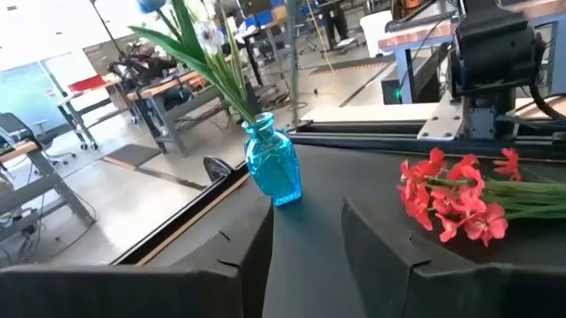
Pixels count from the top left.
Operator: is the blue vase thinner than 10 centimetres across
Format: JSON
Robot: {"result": true}
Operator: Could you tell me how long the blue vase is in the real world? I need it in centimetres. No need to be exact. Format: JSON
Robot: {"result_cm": 12}
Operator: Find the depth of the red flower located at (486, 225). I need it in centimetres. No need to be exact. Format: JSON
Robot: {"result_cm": 24}
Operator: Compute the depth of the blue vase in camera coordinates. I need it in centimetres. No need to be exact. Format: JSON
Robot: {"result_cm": 38}
